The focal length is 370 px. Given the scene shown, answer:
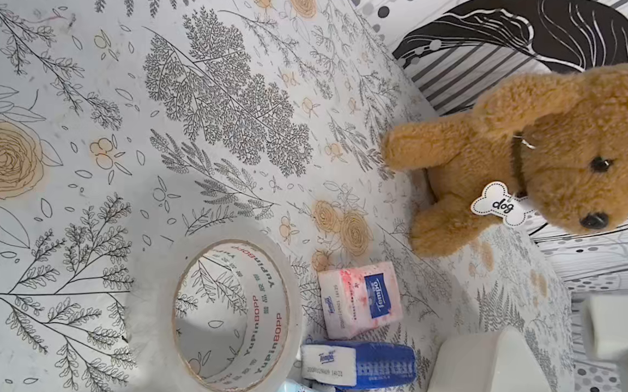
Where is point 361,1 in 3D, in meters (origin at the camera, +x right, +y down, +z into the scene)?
(0.048, -0.204, 0.463)

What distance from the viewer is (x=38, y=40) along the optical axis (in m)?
0.194

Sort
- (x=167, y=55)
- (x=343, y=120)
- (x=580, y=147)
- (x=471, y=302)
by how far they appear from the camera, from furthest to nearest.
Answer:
(x=471, y=302) → (x=343, y=120) → (x=580, y=147) → (x=167, y=55)

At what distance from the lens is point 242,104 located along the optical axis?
29.5cm

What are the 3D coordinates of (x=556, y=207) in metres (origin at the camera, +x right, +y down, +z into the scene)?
(0.192, 0.012, 0.340)

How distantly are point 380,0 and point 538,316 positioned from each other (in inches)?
20.82

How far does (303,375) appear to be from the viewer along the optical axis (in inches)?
10.73

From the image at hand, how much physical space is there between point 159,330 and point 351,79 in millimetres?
323

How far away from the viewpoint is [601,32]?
1.511 ft

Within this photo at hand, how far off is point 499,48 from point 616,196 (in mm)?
228

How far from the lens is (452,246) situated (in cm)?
41.8

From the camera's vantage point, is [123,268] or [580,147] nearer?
[123,268]

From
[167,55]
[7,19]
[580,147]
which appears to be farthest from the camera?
[580,147]

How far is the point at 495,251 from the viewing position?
0.586 m

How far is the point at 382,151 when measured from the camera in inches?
16.67

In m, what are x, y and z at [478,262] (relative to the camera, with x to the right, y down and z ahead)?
(0.217, 0.088, 0.540)

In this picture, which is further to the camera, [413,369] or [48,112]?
[413,369]

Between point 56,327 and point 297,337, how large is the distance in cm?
13.7

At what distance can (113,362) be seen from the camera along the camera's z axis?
181mm

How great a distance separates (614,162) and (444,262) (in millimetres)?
191

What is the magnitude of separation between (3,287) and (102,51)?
0.469ft

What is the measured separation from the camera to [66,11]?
0.689 ft

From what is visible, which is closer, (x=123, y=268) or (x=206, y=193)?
(x=123, y=268)
